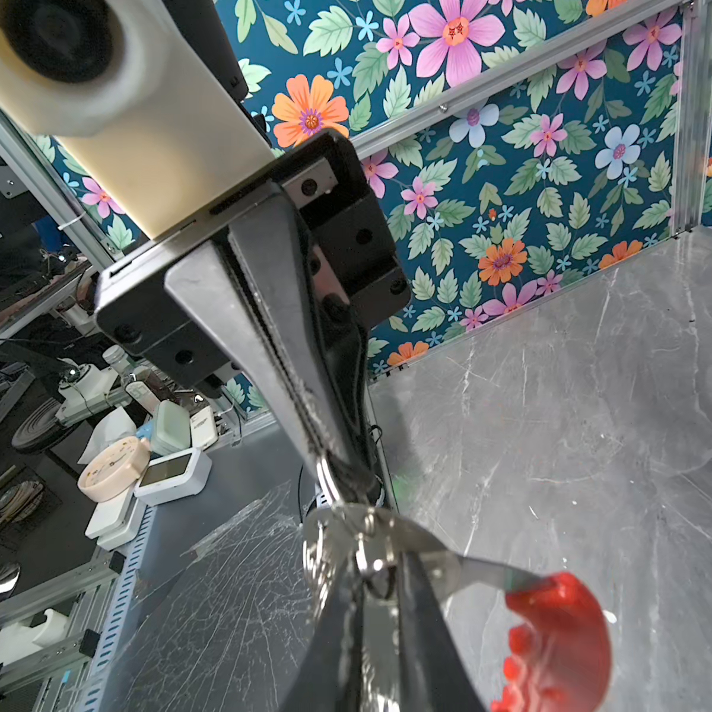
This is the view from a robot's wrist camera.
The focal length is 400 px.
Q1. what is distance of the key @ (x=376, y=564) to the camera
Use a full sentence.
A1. From where the picture was taken, the key @ (x=376, y=564) is about 3.3 inches away.

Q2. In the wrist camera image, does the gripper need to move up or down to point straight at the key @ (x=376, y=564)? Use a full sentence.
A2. In my own camera frame, to point at the key @ (x=376, y=564) I have to go up.

